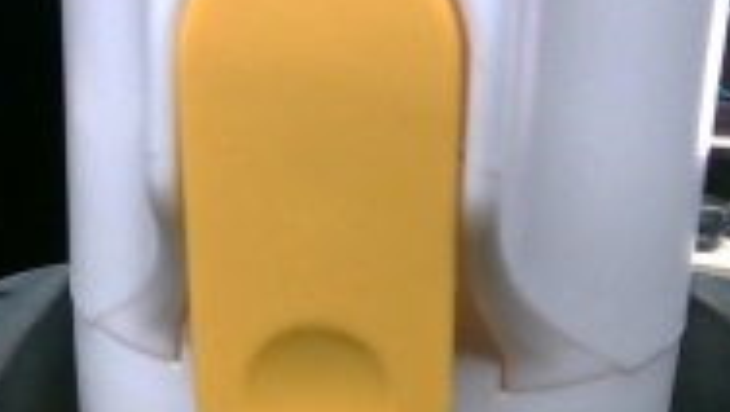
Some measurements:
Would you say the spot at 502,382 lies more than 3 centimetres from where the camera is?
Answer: yes
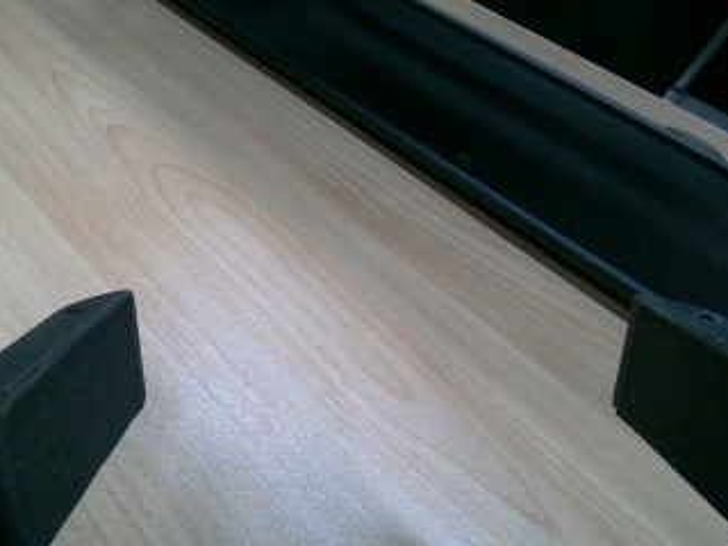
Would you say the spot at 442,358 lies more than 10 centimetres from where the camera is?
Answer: yes
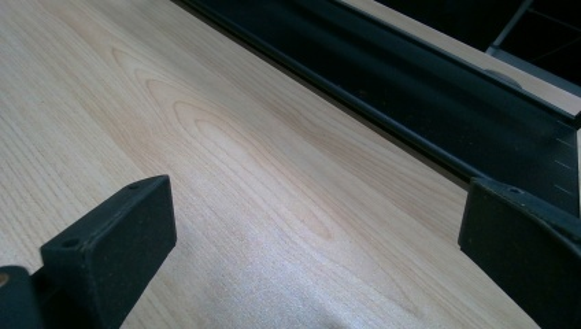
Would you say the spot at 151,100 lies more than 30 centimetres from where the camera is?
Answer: no
